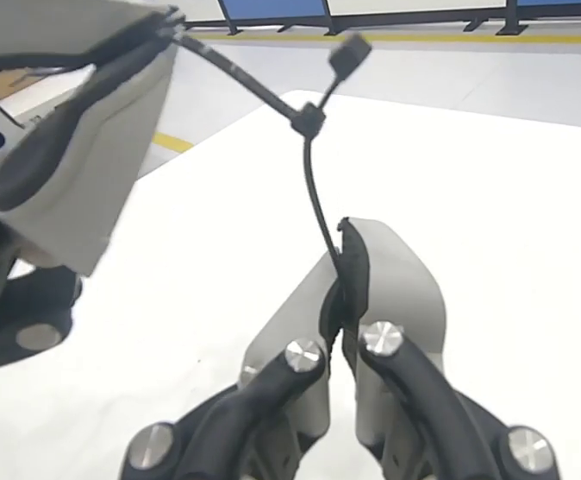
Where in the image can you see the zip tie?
[314,180]

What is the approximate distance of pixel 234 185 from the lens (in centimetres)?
47.6

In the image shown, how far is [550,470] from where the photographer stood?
0.200 feet

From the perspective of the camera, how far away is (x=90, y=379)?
0.33m

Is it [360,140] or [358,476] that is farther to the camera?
[360,140]

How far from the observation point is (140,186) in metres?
0.56

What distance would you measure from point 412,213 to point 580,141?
17.4 centimetres

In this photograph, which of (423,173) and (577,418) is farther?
(423,173)

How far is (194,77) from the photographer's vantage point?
9.641ft

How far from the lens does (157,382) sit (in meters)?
0.30

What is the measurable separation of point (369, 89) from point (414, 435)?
2.06 metres

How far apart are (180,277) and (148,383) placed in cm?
10.8

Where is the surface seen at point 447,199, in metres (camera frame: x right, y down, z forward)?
(0.147, -0.036, 0.333)

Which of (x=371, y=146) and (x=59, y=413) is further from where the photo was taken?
(x=371, y=146)

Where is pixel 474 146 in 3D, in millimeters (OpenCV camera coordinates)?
(193, -95, 373)

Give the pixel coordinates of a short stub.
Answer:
(353, 49)

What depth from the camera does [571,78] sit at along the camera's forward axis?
142.3 cm

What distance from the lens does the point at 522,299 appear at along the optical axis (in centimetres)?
23.8

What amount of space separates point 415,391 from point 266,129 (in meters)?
0.53
